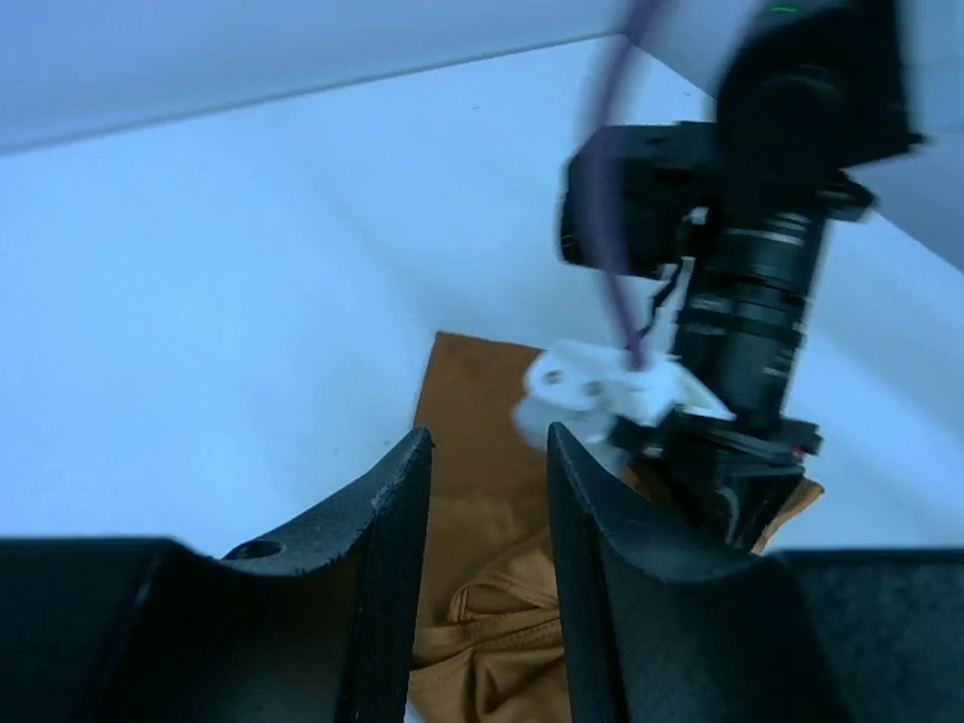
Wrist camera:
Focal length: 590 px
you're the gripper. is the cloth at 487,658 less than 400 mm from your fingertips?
Yes

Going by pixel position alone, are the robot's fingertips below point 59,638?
No

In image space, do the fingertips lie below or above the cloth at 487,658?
Above

